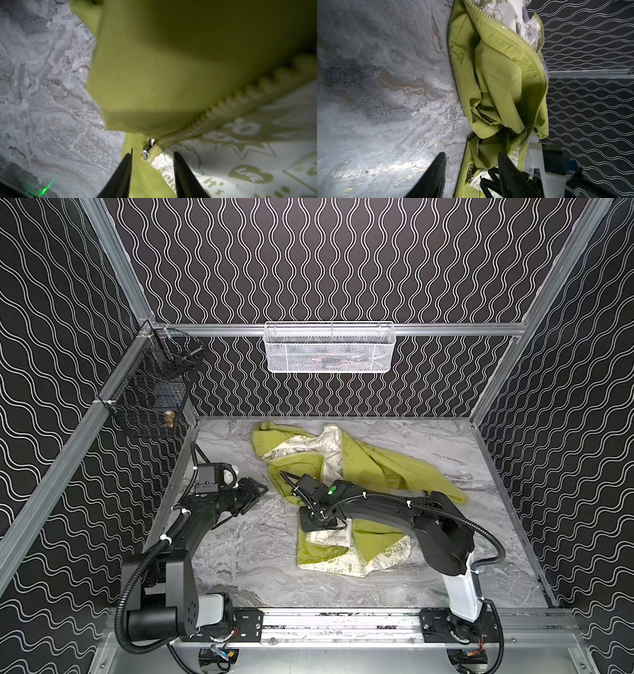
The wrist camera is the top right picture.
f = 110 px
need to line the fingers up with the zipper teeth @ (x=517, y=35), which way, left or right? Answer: right
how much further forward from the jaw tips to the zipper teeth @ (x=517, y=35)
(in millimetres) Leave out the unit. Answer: 120
